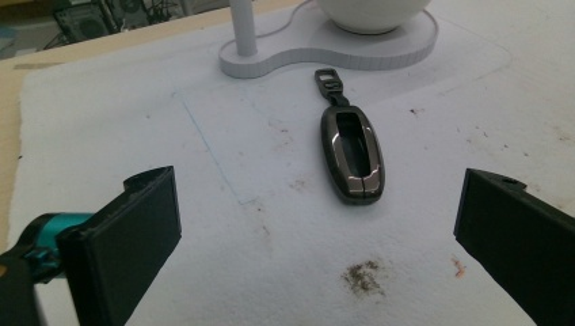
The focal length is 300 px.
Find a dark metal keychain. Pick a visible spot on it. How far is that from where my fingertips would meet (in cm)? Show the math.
Where the fingertips would meet: pixel (312, 182), depth ≈ 11.4 cm
Dark metal keychain: pixel (351, 152), depth ≈ 20.8 cm
Ahead = object depth − fingertip depth = 20.8 − 11.4 = 9.4 cm
Right of the fingertips ≈ 3.6 cm
Down from the fingertips ≈ -1.5 cm
Total distance = √(ahead² + right² + down²) = √(9.4² + 3.6² + (-1.5)²) = 10.2 cm
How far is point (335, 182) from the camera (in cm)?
19.7
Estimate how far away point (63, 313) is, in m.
0.155
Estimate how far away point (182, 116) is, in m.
0.256
